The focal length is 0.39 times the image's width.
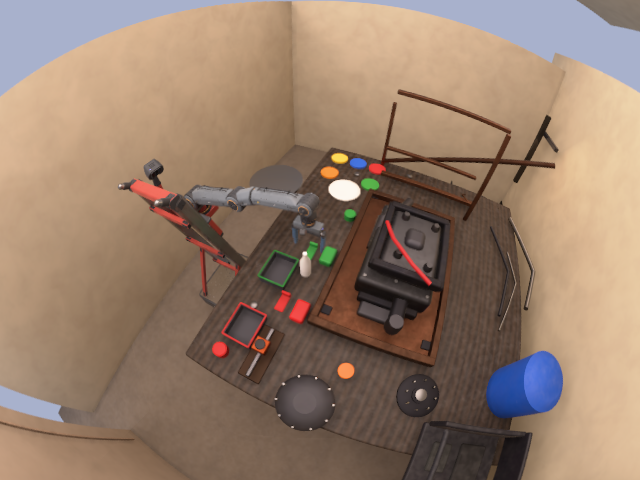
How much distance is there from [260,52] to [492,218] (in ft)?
10.148

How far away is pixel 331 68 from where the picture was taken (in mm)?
2886

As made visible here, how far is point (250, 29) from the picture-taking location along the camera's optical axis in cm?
198.0

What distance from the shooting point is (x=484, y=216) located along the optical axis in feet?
6.780

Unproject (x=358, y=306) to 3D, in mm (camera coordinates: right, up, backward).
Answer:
(233, -403, -1483)

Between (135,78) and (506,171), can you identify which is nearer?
(135,78)

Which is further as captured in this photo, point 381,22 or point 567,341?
point 381,22

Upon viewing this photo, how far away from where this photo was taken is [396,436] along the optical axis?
102.6cm

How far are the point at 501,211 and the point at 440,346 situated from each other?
166.9cm

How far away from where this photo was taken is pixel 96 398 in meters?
1.455

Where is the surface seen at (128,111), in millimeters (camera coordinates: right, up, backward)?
(-1388, 932, -1293)

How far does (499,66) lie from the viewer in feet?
6.312

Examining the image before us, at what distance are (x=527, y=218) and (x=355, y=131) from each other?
8.770 feet

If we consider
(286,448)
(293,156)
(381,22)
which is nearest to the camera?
(286,448)

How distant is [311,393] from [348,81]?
3483 millimetres

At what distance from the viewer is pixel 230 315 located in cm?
145.5

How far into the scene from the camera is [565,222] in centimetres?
154.5

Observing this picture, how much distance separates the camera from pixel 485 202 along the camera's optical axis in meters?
2.196

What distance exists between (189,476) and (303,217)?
7.698ft

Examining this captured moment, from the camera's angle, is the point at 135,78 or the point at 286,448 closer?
the point at 135,78

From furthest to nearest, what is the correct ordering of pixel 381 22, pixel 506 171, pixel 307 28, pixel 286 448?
pixel 506 171, pixel 307 28, pixel 381 22, pixel 286 448

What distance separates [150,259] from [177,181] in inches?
30.81

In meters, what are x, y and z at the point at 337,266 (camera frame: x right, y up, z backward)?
(0.112, -0.169, -1.603)
